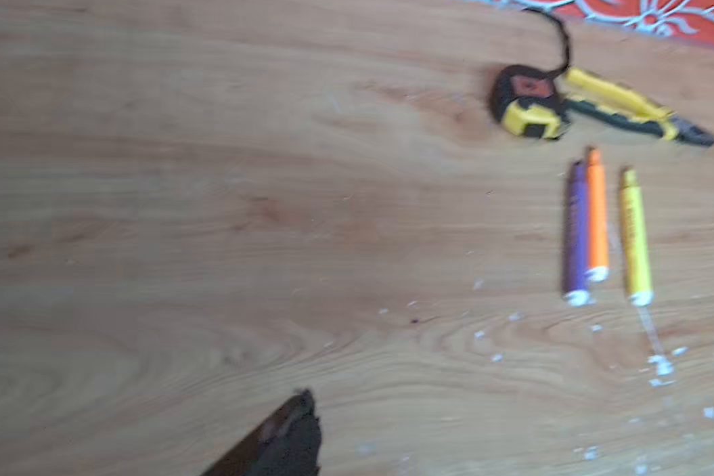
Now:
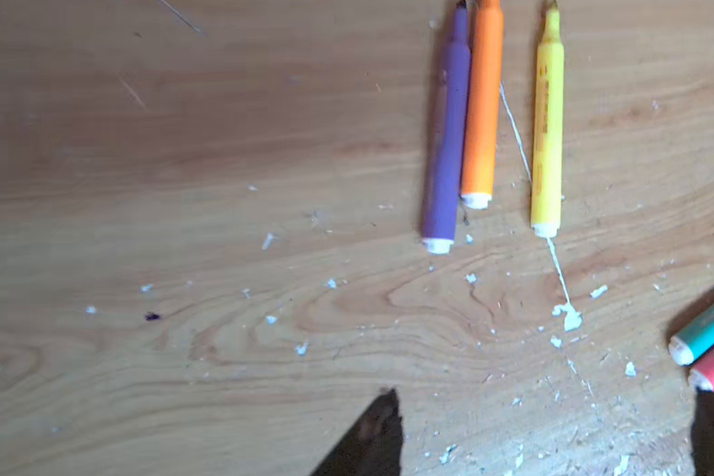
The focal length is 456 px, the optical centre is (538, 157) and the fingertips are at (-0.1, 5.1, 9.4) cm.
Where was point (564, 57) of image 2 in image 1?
[641, 195]
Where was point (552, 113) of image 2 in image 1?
[637, 226]
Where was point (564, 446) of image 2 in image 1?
[672, 464]
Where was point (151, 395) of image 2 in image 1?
[412, 371]
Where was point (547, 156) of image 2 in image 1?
[637, 251]
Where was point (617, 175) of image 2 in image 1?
[678, 274]
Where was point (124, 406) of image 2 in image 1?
[397, 375]
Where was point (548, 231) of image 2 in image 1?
[644, 301]
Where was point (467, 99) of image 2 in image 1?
[588, 213]
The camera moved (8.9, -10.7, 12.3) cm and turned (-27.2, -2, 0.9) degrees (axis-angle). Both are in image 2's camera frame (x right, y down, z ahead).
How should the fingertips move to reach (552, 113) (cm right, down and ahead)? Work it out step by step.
Same point in image 1: (637, 226)
Lens distortion: small, but non-square pixels can throw off triangulation
Depth by eye ≈ 24.9 cm
Right of the camera ≈ 0.8 cm
Down from the camera ≈ -2.2 cm
Offset = (right, down, depth) - fingertips = (0.8, -2.2, 24.9) - (-0.1, 5.1, 9.4) = (0.9, -7.3, 15.5) cm
Would the fingertips close on that exact spot? no
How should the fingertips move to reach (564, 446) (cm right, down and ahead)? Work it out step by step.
Same point in image 1: (672, 464)
Lens distortion: small
Corrected for the turn = (672, 464) rotated by (27.2, 2, -0.9) degrees = (669, 211)
Parallax in y = 211 - 446 = -235 px
Pixels from centre = 211 - 157 = 54 px
Depth = (focal length · move down - pixels from centre · move ahead) / parallax = (456 · (-10.7) - 54 · 12.3) / (-235) = (-4879.2 - 664.2) / (-235) = -5543.4 / (-235) = 23.6 cm
Right of the camera ≈ 1.3 cm
Down from the camera ≈ 14.0 cm
Offset = (right, down, depth) - fingertips = (1.3, 14.0, 23.6) - (-0.1, 5.1, 9.4) = (1.4, 8.9, 14.2) cm
Would the fingertips close on that exact spot? no
